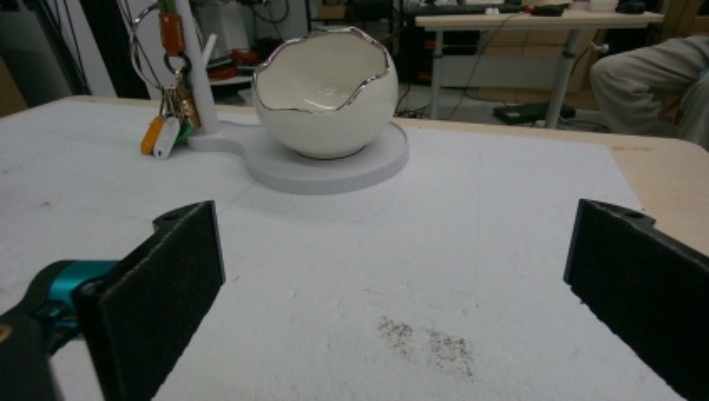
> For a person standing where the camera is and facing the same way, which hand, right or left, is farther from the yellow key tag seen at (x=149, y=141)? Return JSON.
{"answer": "right"}
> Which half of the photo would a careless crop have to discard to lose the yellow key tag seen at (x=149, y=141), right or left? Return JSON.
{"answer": "left"}
